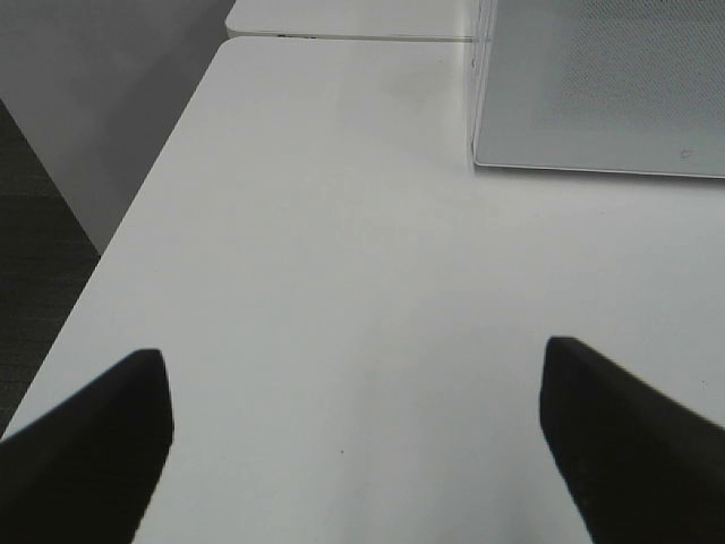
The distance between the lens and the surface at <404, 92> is 0.61 meters.
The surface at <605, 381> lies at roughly 0.10 meters from the camera.
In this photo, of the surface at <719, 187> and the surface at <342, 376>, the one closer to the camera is the surface at <342, 376>.
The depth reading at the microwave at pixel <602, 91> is 0.43 meters.
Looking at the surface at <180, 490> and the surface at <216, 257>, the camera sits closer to the surface at <180, 490>.
